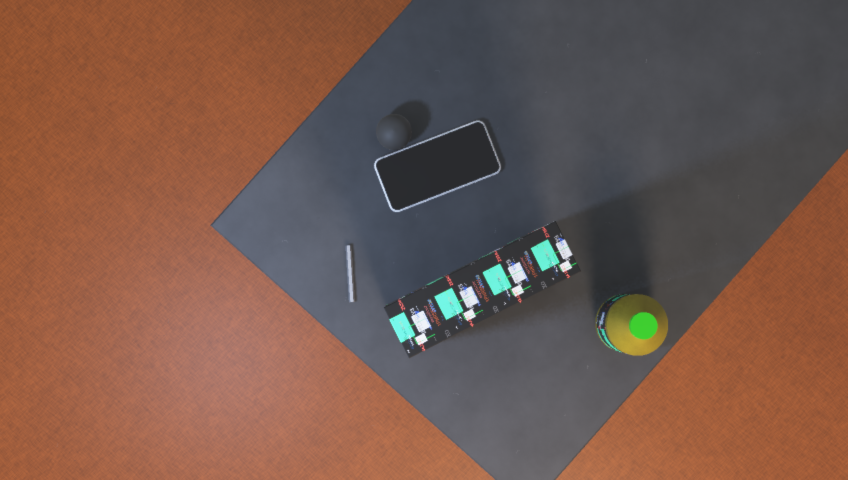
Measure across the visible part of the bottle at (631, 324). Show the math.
Actual size ≈ 6.8 cm
Edge pixels: (631, 294), (631, 354)
Apparent size = 354 - 294 = 60 px
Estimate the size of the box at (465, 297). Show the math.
Actual size ≈ 19.8 cm
Edge pixels: (396, 332), (567, 246)
Apparent size = sqrt((567 - 396)^2 + (332 - 246)^2) = 191 px
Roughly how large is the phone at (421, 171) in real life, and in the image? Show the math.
Actual size ≈ 14.2 cm
Edge pixels: (382, 187), (492, 145)
Apparent size = sqrt((492 - 382)^2 + (187 - 145)^2) = 118 px
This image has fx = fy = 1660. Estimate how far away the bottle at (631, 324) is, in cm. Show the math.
Depth = focal length * actual size / apparent size = 1660 * 6.8 / 60 = 188.1 cm
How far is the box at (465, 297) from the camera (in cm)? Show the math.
Depth = focal length * actual size / apparent size = 1660 * 19.8 / 191 = 172.1 cm
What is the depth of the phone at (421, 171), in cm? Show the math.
Depth = focal length * actual size / apparent size = 1660 * 14.2 / 118 = 199.8 cm
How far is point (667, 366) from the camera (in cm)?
293.1
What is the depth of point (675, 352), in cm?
293.2
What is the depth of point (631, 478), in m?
2.924
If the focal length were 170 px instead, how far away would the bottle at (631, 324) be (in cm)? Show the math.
Depth = focal length * actual size / apparent size = 170 * 6.8 / 60 = 19.3 cm
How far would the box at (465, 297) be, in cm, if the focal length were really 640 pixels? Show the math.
Depth = focal length * actual size / apparent size = 640 * 19.8 / 191 = 66.3 cm
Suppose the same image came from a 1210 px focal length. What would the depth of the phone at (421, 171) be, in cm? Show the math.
Depth = focal length * actual size / apparent size = 1210 * 14.2 / 118 = 145.6 cm
